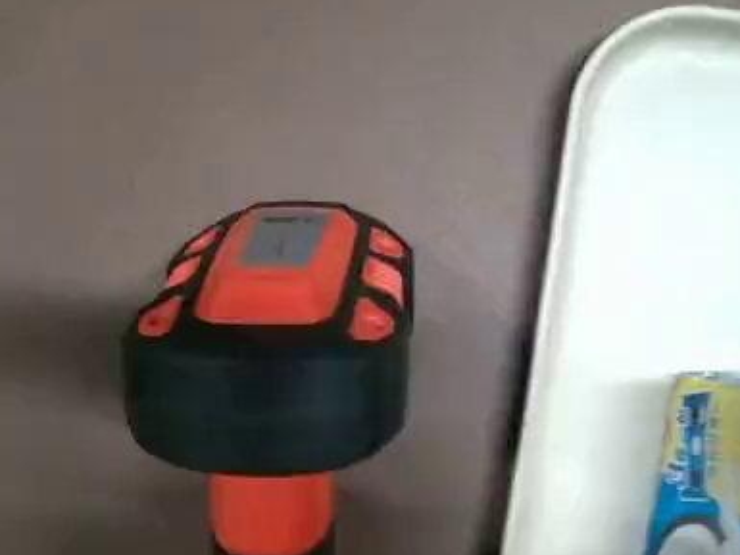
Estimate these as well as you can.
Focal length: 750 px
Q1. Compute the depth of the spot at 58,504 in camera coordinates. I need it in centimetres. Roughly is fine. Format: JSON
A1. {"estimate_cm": 24}

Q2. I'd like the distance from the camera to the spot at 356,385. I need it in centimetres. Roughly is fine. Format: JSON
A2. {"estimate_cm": 15}

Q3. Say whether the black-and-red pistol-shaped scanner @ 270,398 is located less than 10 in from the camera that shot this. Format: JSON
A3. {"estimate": true}

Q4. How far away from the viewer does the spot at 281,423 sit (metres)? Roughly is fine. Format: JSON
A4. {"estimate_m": 0.15}

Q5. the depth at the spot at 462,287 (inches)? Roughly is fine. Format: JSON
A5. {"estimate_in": 10}

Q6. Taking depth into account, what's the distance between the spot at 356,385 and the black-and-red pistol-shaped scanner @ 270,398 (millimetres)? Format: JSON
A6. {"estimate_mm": 18}

